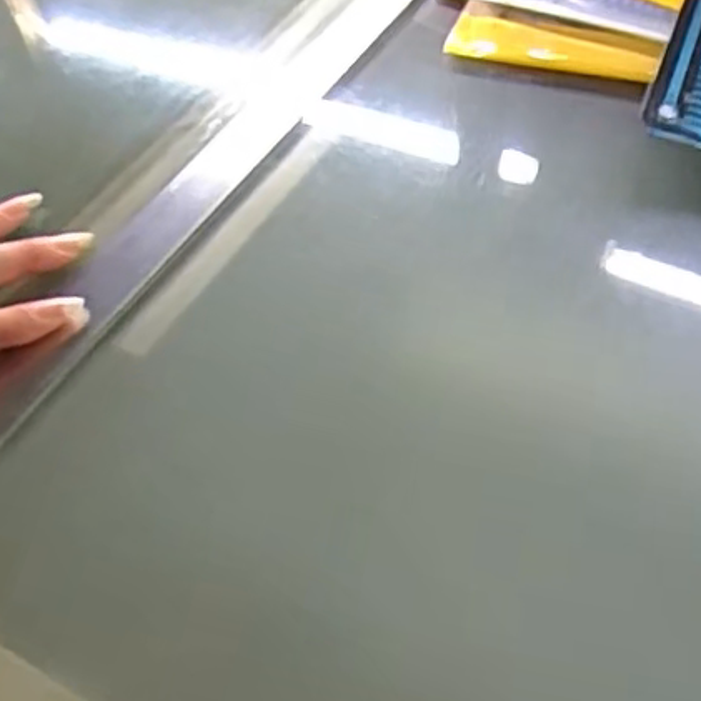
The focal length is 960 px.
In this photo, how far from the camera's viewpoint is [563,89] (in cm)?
45.8

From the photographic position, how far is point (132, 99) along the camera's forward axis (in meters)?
0.934

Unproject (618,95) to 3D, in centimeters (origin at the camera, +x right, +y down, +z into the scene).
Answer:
(13.3, -12.6, 45.1)

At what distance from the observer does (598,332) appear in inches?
29.10

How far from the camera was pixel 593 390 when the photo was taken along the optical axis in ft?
2.449

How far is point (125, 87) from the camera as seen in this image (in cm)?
92.6

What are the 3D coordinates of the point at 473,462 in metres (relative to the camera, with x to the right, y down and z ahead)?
(0.103, 0.087, 0.802)

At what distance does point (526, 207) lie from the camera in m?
0.784

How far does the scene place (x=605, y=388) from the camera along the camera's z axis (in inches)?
29.10

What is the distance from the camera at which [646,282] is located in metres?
0.712

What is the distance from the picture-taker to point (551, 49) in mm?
471

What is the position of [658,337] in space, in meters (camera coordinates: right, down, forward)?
(0.232, -0.012, 0.711)
